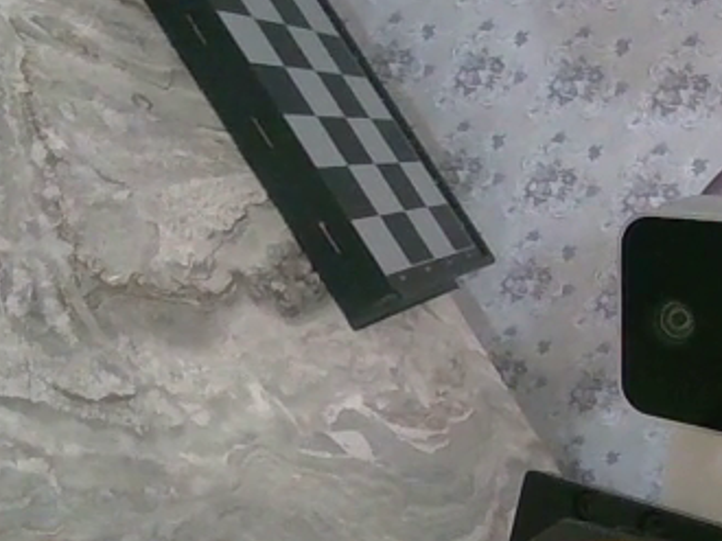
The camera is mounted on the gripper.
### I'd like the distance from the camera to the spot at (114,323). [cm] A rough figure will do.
Around 41 centimetres.

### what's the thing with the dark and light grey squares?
it looks like a chessboard with a black border.

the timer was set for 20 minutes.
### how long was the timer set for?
it was set for 20 minutes.

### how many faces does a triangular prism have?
a triangular prism has five faces.

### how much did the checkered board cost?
can't tell from the photo

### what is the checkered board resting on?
the marbled grey surface

